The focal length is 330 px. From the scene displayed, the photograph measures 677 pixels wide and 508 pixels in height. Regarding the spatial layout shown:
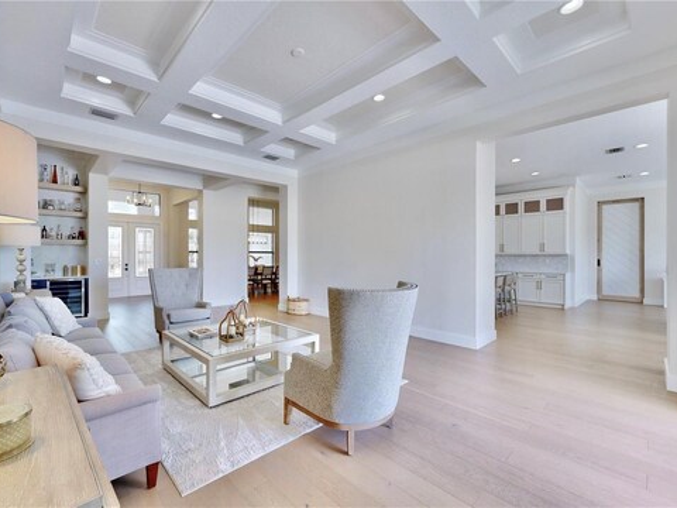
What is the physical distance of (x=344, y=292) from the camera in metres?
1.85

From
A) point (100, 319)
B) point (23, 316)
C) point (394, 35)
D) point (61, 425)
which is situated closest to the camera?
point (61, 425)

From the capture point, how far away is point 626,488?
1.89 meters

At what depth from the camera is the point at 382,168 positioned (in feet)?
17.4

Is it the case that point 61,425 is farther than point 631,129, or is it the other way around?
point 631,129

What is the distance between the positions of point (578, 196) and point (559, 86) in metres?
5.44

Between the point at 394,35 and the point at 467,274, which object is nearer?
the point at 394,35

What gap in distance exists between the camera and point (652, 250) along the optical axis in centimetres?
816

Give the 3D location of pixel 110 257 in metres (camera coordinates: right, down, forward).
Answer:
(-5.87, 0.09, 8.02)

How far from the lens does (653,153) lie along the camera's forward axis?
5.99 m

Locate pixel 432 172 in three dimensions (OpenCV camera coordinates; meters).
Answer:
(1.25, -1.11, 4.75)

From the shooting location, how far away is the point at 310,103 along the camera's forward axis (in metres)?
3.94

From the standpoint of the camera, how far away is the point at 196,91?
136 inches

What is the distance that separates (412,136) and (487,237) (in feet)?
5.63

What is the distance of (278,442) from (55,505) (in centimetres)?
161

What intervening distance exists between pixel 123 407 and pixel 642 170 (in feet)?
29.7

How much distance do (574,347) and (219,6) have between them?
17.1 feet

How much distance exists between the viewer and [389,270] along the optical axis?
5.25 metres

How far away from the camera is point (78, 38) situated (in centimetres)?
256

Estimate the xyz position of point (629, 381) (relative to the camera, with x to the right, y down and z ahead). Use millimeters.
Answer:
(2644, 1174, 3370)

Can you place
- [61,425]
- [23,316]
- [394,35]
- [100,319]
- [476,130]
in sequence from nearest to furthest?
[61,425], [23,316], [394,35], [476,130], [100,319]

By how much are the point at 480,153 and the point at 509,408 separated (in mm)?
2996

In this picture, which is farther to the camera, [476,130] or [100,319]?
[100,319]
